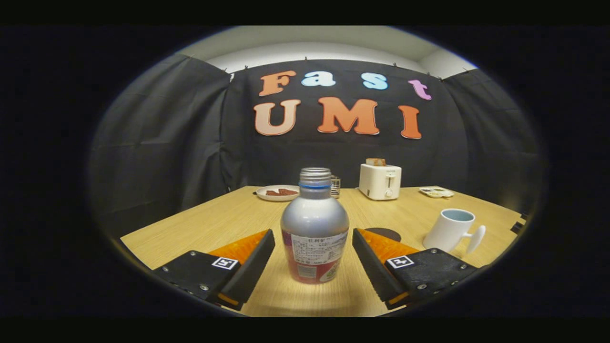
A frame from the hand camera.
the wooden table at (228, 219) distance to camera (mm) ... 361
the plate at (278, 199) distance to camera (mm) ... 525
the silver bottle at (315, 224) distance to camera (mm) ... 129
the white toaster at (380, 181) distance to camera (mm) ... 482
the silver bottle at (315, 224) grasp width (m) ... 0.07
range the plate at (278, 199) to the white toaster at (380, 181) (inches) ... 14
